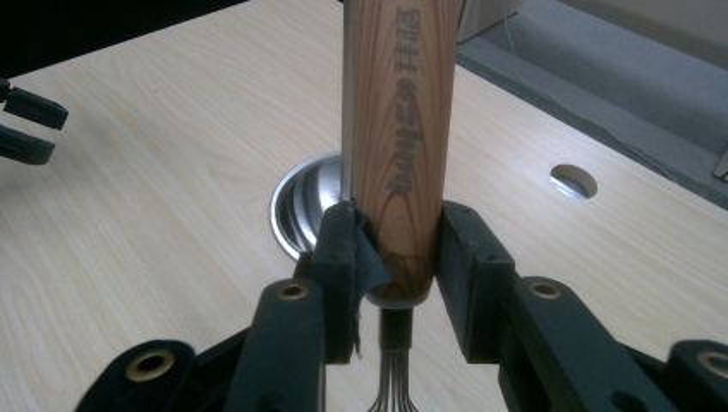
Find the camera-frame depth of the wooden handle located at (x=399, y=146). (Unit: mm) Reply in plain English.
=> 89 mm or so.
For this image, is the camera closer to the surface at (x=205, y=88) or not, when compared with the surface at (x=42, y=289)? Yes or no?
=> no
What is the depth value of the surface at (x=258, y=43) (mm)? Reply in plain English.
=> Looks like 515 mm.
